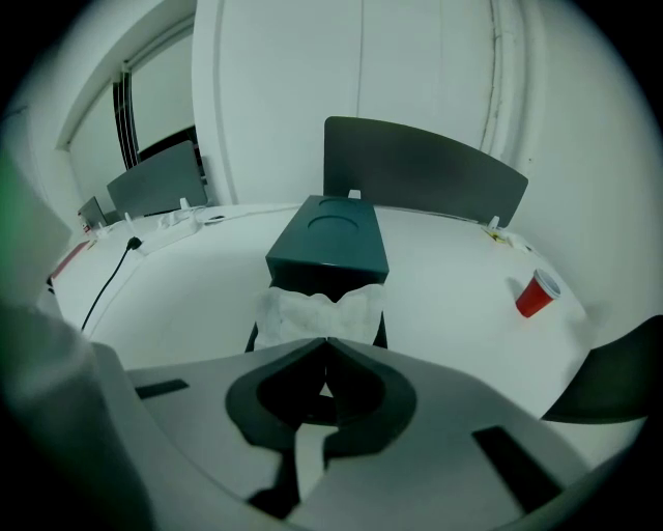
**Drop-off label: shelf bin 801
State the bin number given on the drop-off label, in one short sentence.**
The drop-off label gives bin number 801.

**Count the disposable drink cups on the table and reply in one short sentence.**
There is one disposable drink cup on the table.

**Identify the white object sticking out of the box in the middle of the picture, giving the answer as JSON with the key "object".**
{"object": "tissue"}

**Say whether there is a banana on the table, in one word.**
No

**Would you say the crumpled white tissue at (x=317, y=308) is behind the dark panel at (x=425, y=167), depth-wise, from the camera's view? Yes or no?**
no

